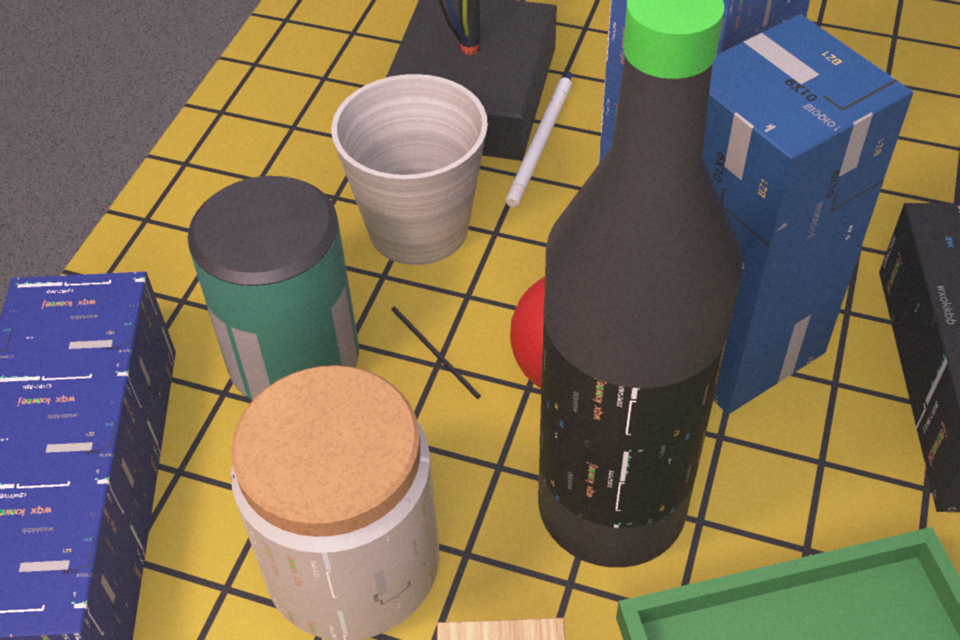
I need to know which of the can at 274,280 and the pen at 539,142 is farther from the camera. the pen
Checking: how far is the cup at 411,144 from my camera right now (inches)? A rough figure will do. 28 inches
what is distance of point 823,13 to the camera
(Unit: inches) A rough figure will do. 33 inches
